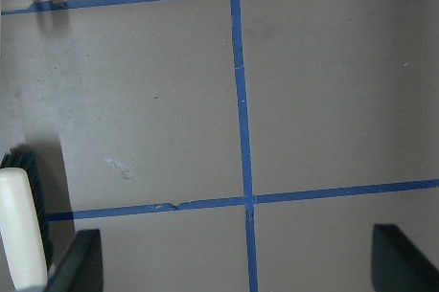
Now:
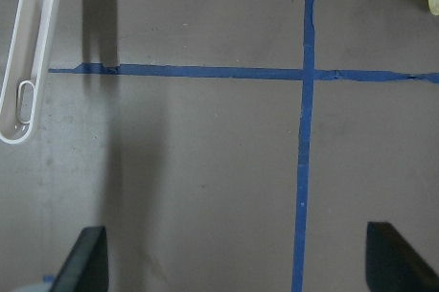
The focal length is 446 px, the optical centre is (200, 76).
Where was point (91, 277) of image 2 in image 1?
on the gripper
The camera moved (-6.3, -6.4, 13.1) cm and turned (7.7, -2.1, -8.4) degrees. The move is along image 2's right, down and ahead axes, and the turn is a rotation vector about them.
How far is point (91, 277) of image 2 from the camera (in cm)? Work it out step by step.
In image 1: it moves with the camera, so can't triangulate
Estimated depth ≈ 12.8 cm
